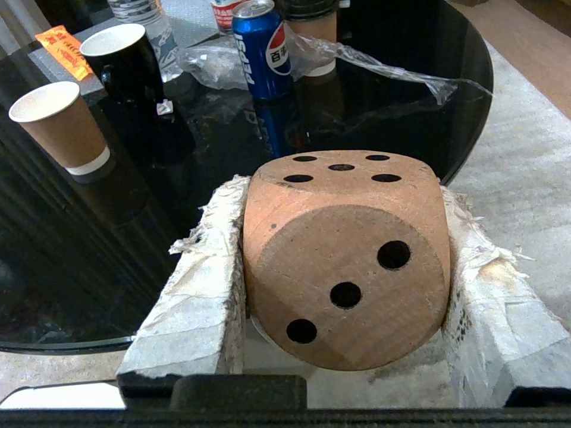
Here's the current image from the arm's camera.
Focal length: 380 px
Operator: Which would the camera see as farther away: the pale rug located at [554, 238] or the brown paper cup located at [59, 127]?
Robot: the pale rug
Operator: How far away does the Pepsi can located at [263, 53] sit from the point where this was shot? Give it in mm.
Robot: 495mm
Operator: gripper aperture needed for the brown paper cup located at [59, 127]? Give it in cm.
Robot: 7.4cm
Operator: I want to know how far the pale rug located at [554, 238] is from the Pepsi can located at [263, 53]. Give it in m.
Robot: 0.732m
